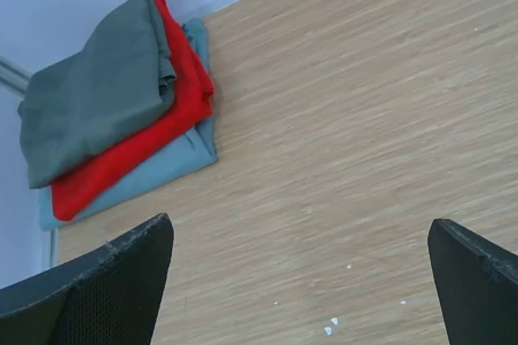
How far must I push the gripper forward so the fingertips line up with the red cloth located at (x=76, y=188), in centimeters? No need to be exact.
23 centimeters along the approach axis.
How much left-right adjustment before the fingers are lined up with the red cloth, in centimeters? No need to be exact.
27 centimeters left to line up with the red cloth.
